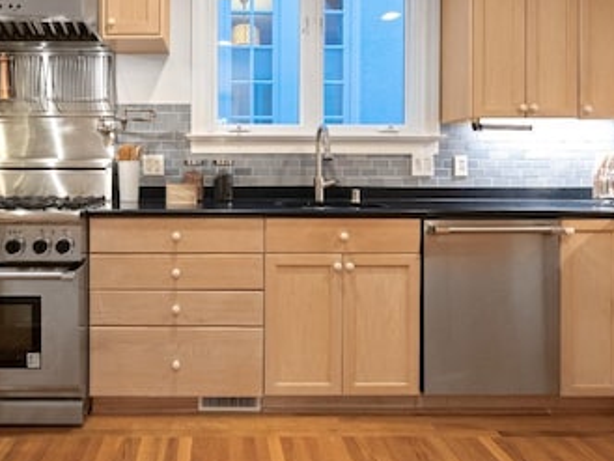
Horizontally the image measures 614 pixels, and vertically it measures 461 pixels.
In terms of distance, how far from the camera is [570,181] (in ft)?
12.0

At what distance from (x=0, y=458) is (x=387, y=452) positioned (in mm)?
1495

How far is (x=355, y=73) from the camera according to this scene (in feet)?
11.5

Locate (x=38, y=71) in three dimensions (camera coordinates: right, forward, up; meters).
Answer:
(-1.40, 3.18, 0.82)

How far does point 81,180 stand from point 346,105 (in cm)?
147

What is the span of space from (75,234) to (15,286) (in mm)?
328

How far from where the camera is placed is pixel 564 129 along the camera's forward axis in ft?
11.8

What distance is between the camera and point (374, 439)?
9.17 feet

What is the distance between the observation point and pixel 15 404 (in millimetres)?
2702

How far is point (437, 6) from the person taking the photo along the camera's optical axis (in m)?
3.46

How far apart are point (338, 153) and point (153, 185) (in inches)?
39.5

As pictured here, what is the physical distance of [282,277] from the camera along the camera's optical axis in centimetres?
290

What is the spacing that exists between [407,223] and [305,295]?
0.55 m

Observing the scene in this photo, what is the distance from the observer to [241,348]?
290 cm

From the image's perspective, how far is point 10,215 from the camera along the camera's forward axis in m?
2.63

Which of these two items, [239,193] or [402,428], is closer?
[402,428]

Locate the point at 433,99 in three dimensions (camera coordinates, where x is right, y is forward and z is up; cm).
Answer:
(67, 353, 70)

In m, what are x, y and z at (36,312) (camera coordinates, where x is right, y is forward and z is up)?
(-1.15, 2.67, -0.35)

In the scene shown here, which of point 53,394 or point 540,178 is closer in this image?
point 53,394

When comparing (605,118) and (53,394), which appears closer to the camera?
(53,394)

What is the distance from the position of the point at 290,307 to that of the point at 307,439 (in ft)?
1.78
